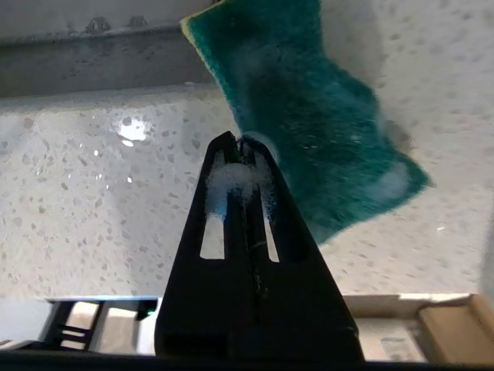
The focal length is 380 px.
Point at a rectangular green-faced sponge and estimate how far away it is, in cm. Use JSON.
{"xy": [298, 97], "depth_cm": 12.5}
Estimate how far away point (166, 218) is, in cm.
16.4
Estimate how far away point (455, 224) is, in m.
0.16
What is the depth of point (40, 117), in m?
0.15
